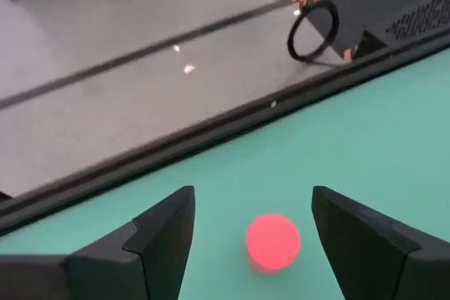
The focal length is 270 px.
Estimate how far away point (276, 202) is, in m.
0.213
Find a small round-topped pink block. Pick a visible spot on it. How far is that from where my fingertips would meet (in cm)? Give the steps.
Where the fingertips would meet: pixel (253, 201), depth: about 11.0 cm
Small round-topped pink block: pixel (274, 240), depth: about 15.5 cm
Forward = object depth - fingertip depth = 15.5 - 11.0 = 4.5 cm
Right of the fingertips: about 1.6 cm
Down from the fingertips: about 3.0 cm
Straight-line distance = sqrt(forward^2 + right^2 + down^2) = sqrt(4.5^2 + 1.6^2 + 3.0^2) = 5.6 cm
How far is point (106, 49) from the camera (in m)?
1.539
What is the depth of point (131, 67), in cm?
146.6
